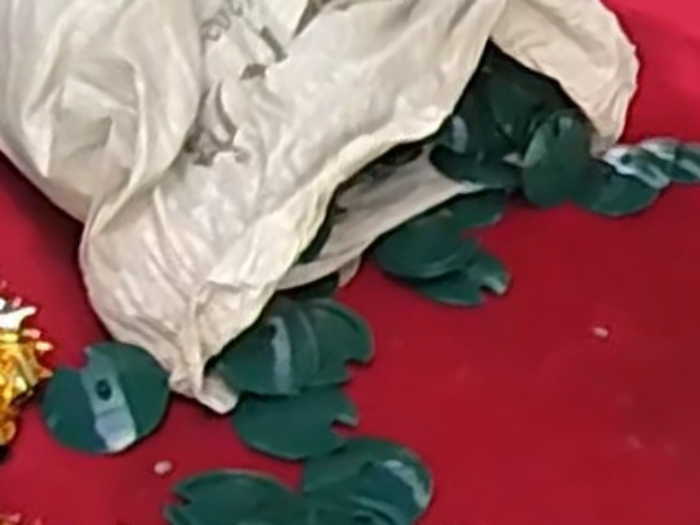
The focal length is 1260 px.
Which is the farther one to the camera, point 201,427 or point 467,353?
point 467,353

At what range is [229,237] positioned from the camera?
0.808 meters

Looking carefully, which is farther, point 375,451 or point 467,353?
point 467,353

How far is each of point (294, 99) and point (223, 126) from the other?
0.062m

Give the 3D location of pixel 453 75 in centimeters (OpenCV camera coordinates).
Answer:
(7.7, -13.8, 92.2)

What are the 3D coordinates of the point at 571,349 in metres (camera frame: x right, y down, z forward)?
(0.157, 0.061, 0.905)

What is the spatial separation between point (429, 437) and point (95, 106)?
29.8 cm

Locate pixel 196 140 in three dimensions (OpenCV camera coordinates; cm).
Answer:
(-10.5, -8.4, 86.3)

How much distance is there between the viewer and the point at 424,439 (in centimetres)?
81.4

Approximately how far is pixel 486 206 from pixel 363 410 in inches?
10.84

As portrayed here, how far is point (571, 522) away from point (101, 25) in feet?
1.423

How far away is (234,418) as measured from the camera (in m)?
0.817

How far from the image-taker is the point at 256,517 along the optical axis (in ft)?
2.371

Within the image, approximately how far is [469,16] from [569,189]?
19.6cm

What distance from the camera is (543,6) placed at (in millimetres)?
990

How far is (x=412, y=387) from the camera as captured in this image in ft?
2.786

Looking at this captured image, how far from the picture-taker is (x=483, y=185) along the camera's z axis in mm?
1034

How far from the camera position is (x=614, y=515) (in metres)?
0.767

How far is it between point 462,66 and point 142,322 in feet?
1.004

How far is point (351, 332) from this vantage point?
877 mm
